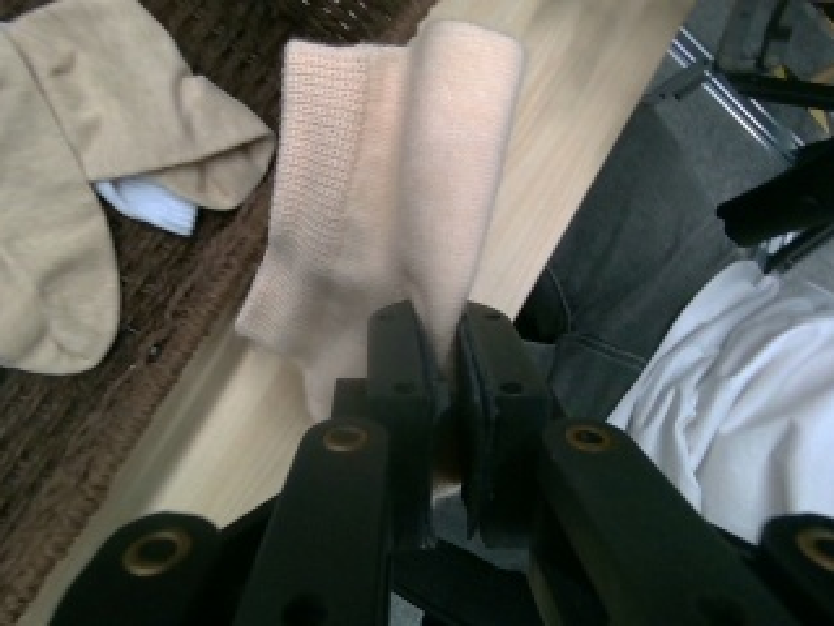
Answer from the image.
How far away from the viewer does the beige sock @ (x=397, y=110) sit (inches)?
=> Maybe 3.6 inches.
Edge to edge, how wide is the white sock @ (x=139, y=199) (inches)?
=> 0.8 inches or so.
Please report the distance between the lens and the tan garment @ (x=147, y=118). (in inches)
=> I'd say 10.3 inches.
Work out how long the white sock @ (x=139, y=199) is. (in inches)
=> Somewhere around 1.8 inches.
